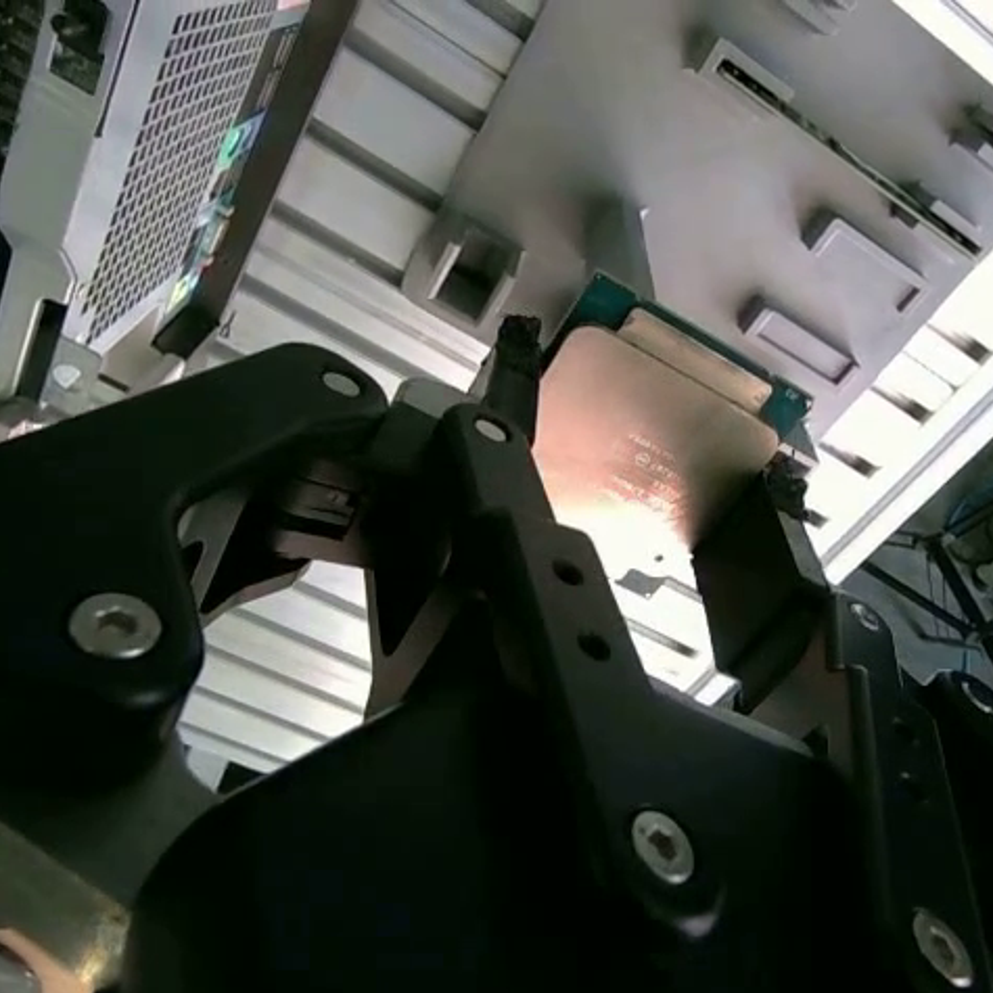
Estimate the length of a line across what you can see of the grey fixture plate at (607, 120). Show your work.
Actual size ≈ 21.7 cm
Opposite edges: (509, 80), (971, 265)
Size in pixels = √((971 − 509)² + (265 − 80)²) = 498 px
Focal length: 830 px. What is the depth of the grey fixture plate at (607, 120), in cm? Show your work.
Distance = focal length × actual size ÷ size in pixels = 830 × 21.7 ÷ 498 = 36.2 cm
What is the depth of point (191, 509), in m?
0.081
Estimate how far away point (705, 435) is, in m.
0.142
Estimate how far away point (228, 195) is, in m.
0.339
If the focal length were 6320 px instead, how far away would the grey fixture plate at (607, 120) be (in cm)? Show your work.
Distance = focal length × actual size ÷ size in pixels = 6320 × 21.7 ÷ 498 = 275.4 cm
